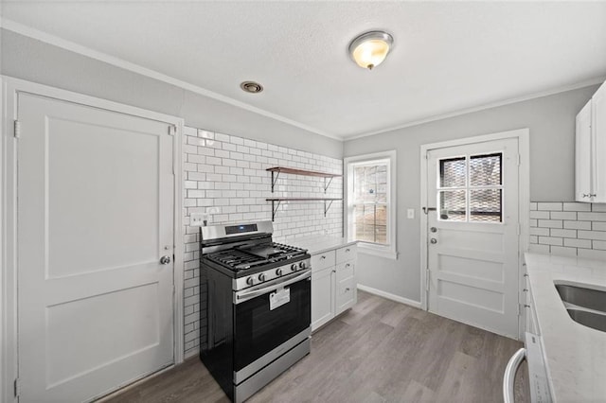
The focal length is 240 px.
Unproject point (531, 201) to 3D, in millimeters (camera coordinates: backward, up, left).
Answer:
(-2332, 5, -2179)

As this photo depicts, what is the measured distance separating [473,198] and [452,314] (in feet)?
4.44

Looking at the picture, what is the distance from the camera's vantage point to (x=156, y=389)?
1.80 meters

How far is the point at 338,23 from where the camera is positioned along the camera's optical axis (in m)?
1.39

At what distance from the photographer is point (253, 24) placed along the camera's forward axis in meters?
1.41

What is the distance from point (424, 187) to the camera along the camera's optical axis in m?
3.00

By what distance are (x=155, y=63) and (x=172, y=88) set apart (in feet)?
0.80

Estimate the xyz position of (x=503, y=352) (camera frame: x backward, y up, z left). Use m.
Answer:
(-2.21, -1.36, -1.81)

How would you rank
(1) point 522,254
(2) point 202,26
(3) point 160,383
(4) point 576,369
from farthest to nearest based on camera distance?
(1) point 522,254, (3) point 160,383, (2) point 202,26, (4) point 576,369

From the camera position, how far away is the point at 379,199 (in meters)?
3.54

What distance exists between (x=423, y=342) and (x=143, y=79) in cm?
336

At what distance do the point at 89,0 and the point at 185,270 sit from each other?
182 centimetres

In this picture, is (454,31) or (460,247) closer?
(454,31)

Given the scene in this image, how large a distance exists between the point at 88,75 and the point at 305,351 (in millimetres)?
2679

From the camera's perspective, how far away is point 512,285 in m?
2.45

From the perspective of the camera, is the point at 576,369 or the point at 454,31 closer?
the point at 576,369

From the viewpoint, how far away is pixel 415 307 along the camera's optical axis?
308cm

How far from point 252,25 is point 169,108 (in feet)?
3.41

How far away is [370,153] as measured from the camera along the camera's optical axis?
3.54 m

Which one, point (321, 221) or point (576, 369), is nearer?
point (576, 369)

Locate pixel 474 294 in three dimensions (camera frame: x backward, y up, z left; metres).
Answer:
(-2.68, -1.02, -1.88)

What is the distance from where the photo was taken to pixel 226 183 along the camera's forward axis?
7.78ft

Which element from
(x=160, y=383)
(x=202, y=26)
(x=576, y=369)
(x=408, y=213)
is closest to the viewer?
(x=576, y=369)
